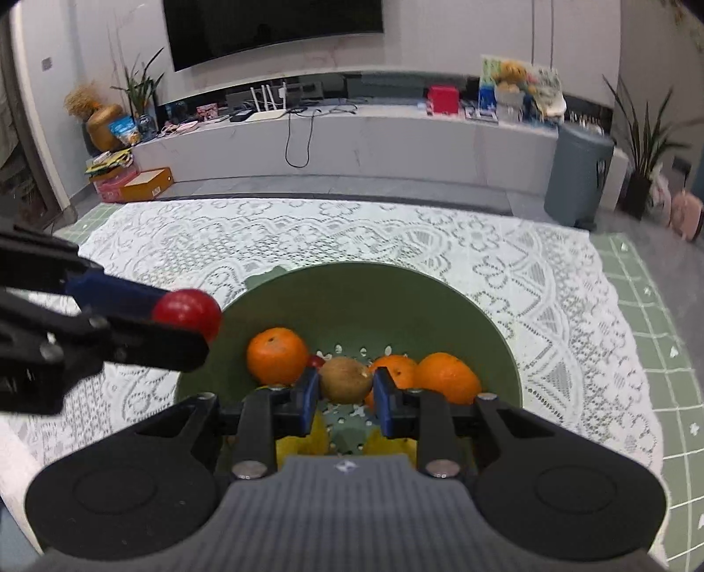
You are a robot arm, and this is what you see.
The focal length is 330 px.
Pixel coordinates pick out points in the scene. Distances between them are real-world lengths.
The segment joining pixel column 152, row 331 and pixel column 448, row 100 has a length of 155.6 centimeters.
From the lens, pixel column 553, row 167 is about 111.7 centimeters away.
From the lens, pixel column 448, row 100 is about 125.7 centimeters away.
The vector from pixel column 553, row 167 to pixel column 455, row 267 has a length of 118.3 centimeters.
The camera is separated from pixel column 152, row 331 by 10.2 centimeters.
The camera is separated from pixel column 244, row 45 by 126.9 centimeters.
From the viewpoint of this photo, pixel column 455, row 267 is 35.6 centimeters away.
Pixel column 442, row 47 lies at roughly 117.4 centimeters from the camera.
